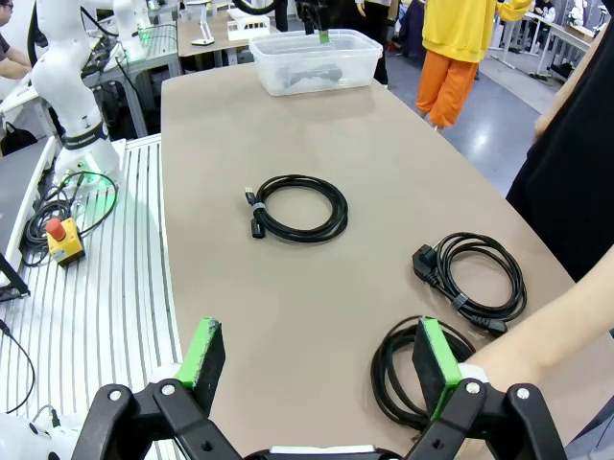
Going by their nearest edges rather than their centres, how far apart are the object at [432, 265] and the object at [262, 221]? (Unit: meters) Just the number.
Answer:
0.112
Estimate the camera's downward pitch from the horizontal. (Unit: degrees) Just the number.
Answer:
47
